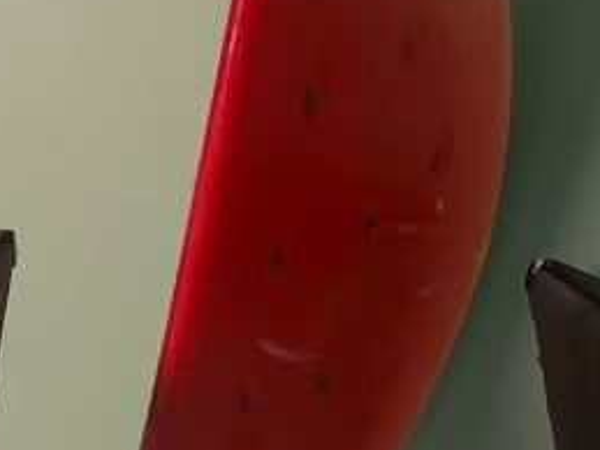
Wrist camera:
So how far away from us is pixel (x=112, y=316) in this picture, in millimeters? Number only.
190
How far off is pixel (x=362, y=75) from whoever took this picture, in millimeters? Number only.
111
Pixel (x=297, y=388) nearer to the lens than pixel (x=119, y=158)? True or false?
true
What's the range from the camera to pixel (x=325, y=349), in millimeters? Number only.
123
How far apart are pixel (x=483, y=26) and pixel (x=116, y=12) in real space, point to point, in millimeters? Number only.
82
Is pixel (x=116, y=12) less than 120 mm from the camera? True or false?
false
